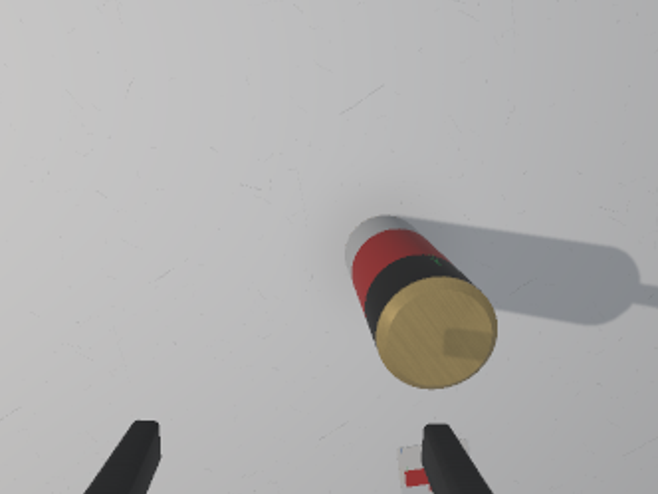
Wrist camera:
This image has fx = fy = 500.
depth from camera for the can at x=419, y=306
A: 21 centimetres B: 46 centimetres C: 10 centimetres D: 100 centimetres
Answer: A
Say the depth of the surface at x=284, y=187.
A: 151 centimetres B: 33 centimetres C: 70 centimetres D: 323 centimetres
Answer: B
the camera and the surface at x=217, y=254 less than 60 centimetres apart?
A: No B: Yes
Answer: B
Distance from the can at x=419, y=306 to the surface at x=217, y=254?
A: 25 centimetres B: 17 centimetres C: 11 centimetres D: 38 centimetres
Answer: B
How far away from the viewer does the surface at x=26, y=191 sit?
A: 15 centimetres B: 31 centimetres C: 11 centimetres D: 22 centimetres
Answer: B
